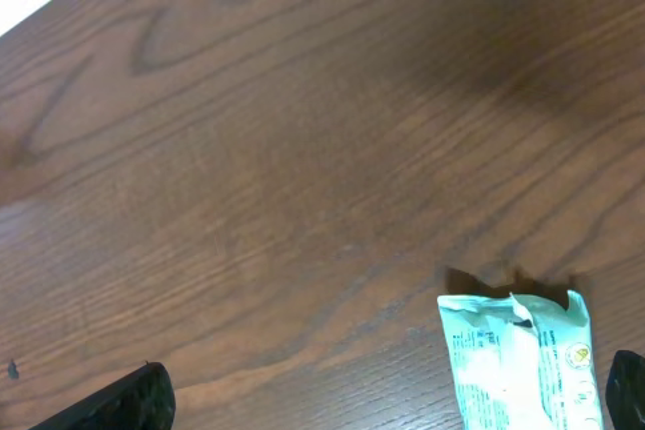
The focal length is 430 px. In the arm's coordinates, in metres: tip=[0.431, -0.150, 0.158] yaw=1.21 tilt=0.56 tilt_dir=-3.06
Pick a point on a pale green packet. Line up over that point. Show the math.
Pale green packet: pixel (519, 341)
Where the gripper would land: (451, 321)
Gap right in the picture ≈ 0.035 m
Gap up in the picture ≈ -0.007 m
Picture right, in the arm's axes = (cos(yaw), sin(yaw)) = (cos(1.21), sin(1.21)) = (0.353, 0.936)
Picture up, in the arm's axes = (-sin(yaw), cos(yaw)) = (-0.936, 0.353)
Move = gap right * picture right + gap up * picture up = 0.035 * (0.353, 0.936) + (-0.007) * (-0.936, 0.353) = (0.019, 0.030) m
Target = tip + move = (0.431, -0.150) + (0.019, 0.030) = (0.450, -0.120) m
Length of the move = sqrt(0.019^2 + 0.030^2) = 0.036 m
Lined up already (within 0.02 m)? 0.036 >= 0.02, so no
